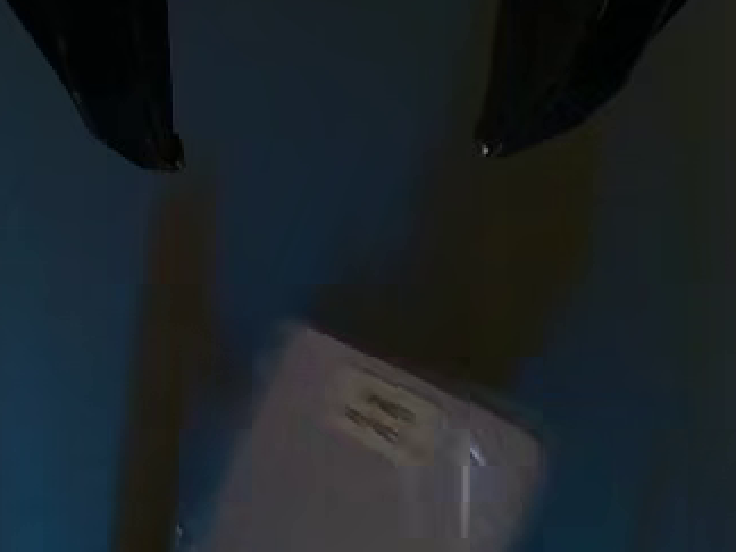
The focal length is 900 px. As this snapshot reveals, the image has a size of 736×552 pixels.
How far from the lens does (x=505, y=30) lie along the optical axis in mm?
100

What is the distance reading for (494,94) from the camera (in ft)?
0.344

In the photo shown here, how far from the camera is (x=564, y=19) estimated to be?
8.6cm

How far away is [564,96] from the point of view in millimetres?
91

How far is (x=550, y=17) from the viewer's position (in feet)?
0.290
